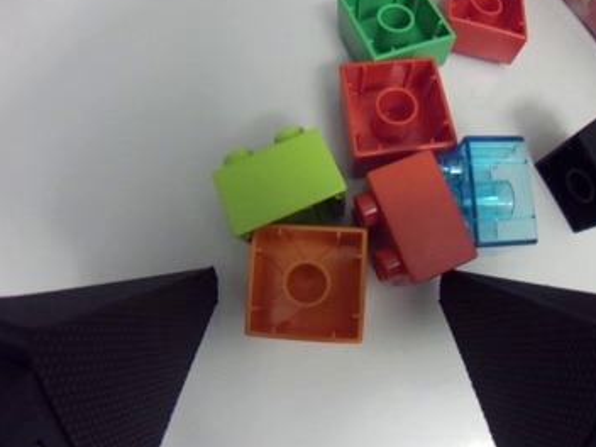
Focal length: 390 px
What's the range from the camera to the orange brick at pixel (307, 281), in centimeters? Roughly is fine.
11

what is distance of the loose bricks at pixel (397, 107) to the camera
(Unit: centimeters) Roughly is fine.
12

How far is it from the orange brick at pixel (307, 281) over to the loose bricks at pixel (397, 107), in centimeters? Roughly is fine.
6

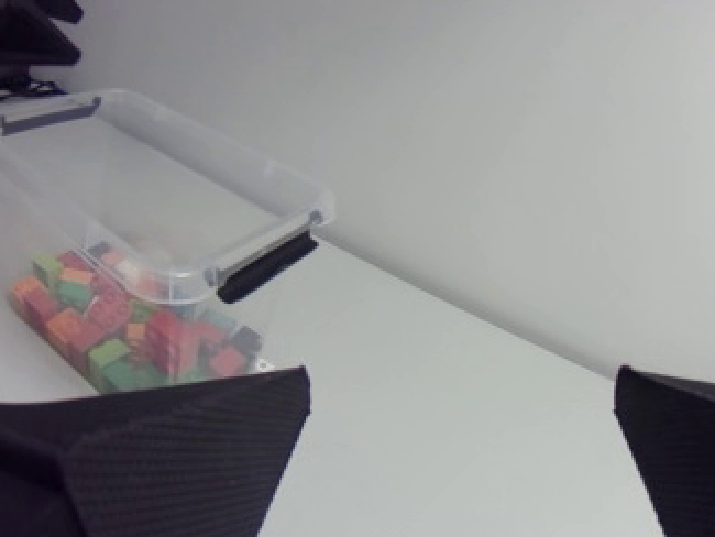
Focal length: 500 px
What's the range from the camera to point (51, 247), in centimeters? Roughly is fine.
31

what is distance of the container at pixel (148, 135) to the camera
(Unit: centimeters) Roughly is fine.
44

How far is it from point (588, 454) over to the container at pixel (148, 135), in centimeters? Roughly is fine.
55

